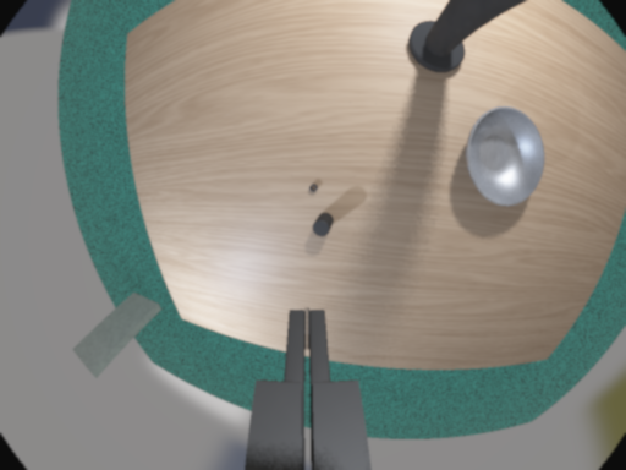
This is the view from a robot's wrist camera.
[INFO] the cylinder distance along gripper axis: 9.7 inches.
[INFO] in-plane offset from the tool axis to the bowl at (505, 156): 13.0 inches right / 3.7 inches up.
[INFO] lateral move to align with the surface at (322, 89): 0.9 inches right.
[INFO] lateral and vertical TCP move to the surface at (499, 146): 12.4 inches right / 4.2 inches up.
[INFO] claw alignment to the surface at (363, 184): 3.7 inches right / 0.2 inches up.
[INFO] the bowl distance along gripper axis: 8.0 inches.
